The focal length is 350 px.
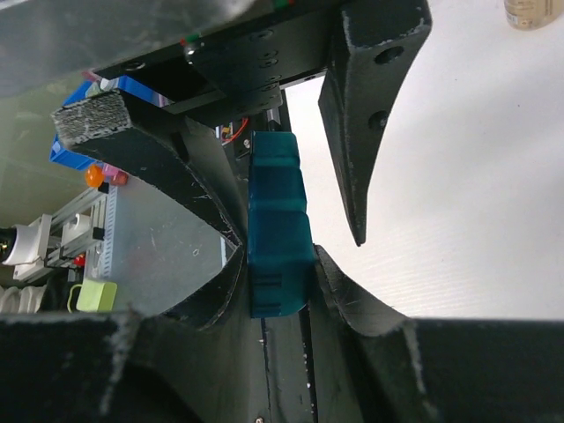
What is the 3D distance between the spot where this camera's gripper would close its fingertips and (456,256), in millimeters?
260

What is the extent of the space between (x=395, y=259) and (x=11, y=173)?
163.3 centimetres

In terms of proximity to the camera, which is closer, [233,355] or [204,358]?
[204,358]

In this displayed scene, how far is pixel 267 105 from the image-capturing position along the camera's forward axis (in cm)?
17.0

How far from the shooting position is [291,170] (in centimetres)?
15.4

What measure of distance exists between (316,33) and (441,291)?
31.0 cm

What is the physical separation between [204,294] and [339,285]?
37 millimetres

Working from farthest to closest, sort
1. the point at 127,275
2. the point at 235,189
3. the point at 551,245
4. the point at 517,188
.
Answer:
the point at 127,275 > the point at 517,188 > the point at 551,245 > the point at 235,189

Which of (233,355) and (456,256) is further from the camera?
(456,256)

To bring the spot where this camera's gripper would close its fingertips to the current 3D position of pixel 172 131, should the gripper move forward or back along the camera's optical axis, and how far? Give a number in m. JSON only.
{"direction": "back", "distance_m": 0.034}

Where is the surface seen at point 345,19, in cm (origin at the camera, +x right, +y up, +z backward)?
(1.5, 4.9, -8.7)

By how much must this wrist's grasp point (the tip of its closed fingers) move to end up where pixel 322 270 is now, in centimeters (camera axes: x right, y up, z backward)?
(1.3, -0.1, 3.8)

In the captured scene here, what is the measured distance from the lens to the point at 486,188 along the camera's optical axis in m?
0.343

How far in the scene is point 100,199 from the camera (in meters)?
0.854

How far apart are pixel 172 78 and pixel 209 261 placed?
1.485 feet

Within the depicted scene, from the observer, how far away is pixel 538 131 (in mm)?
329

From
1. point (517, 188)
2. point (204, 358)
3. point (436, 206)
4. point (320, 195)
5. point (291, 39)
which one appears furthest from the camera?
point (320, 195)

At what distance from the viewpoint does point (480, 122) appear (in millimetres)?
363

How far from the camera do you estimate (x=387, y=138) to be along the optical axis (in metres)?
0.425

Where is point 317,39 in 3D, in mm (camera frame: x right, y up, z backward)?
(10, 55, -107)

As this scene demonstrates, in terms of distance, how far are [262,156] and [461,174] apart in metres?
0.281

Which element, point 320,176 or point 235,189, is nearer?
point 235,189

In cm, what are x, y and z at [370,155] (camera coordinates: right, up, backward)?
(3.4, 2.3, -13.7)

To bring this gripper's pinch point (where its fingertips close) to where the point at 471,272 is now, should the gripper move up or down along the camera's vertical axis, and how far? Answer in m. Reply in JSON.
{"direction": "down", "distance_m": 0.040}

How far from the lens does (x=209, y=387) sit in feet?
0.205

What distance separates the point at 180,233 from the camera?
0.618 metres

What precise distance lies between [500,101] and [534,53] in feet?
0.187
